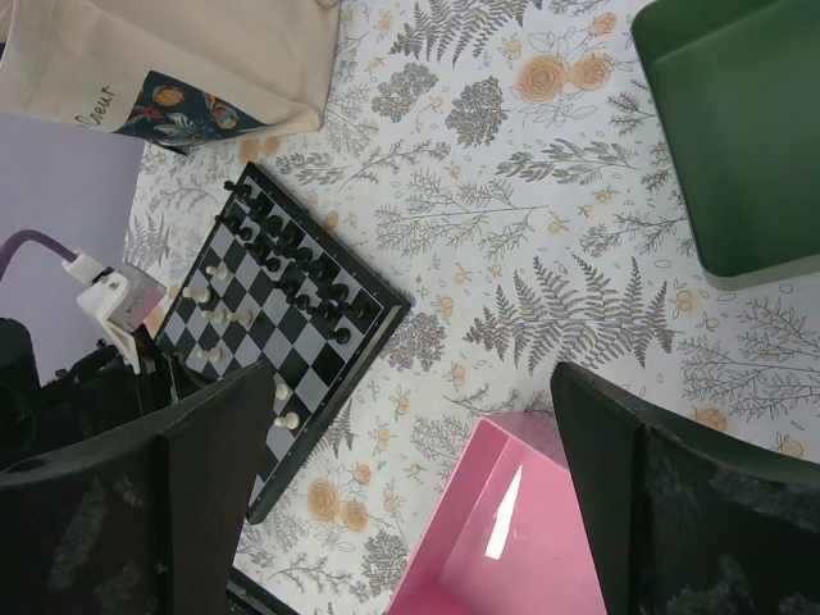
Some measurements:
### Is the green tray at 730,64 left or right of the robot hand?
Easy: right.

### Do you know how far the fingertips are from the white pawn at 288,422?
37.2cm away.

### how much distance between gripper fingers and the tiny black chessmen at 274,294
Around 40.2cm to the tiny black chessmen at 274,294.

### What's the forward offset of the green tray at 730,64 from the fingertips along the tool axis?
Estimated 25.9cm.

